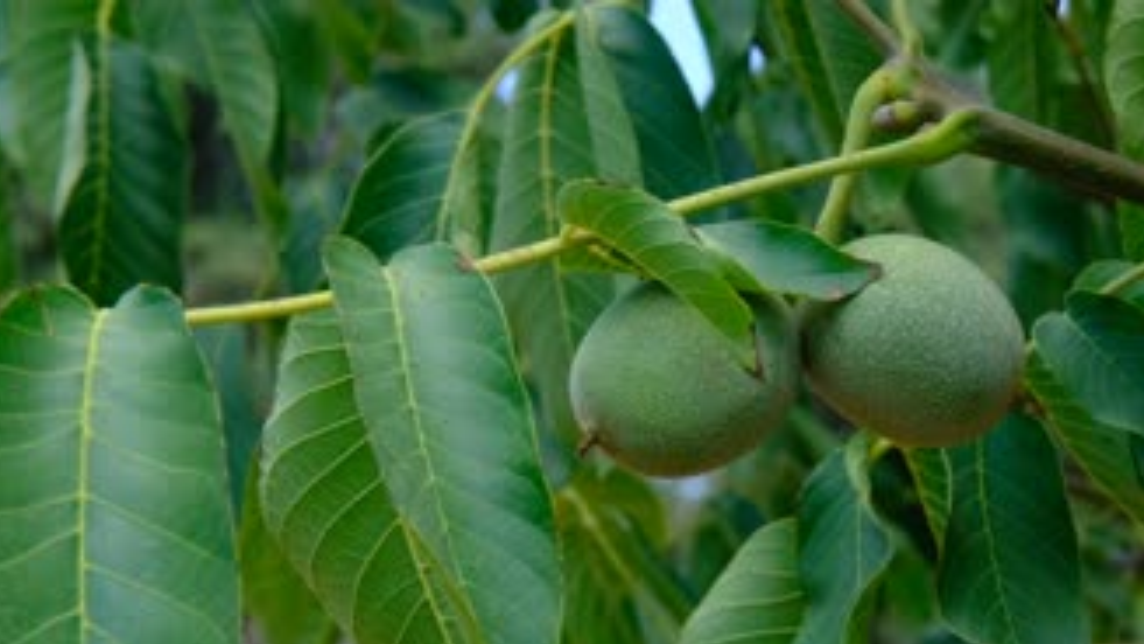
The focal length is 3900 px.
10 cm of clearance, enough for the green walnut @ x=676, y=383?
Answer:
yes
